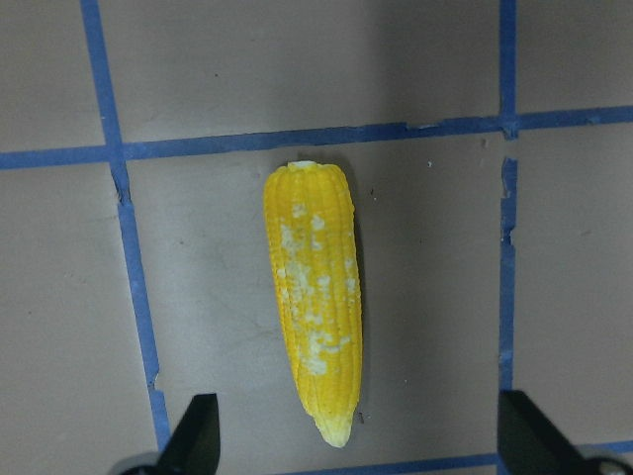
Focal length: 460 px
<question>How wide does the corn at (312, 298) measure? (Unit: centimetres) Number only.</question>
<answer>4.7</answer>
